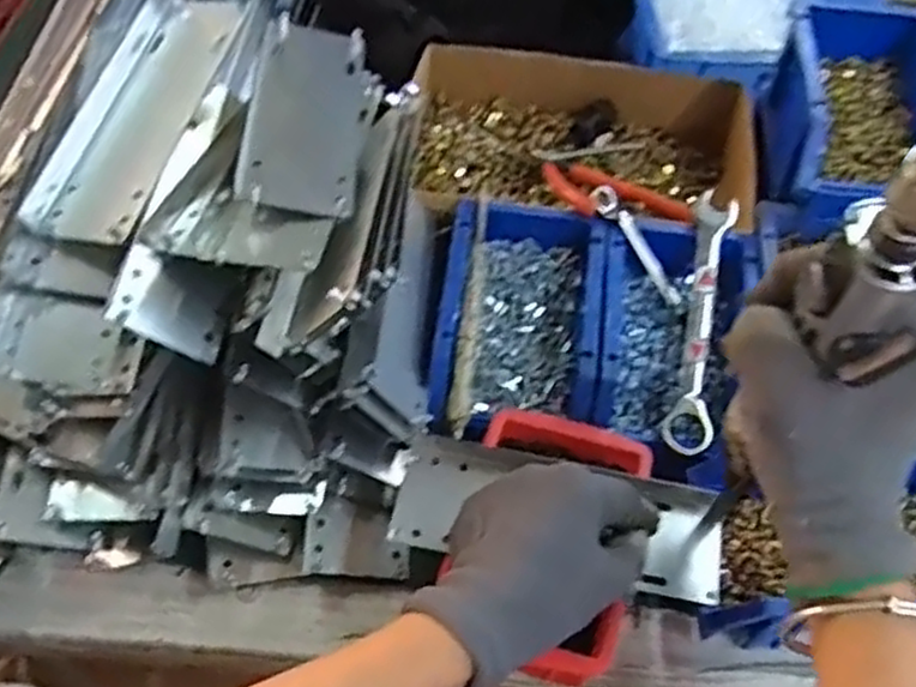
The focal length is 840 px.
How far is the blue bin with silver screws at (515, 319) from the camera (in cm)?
54.9
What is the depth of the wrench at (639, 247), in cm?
56.3
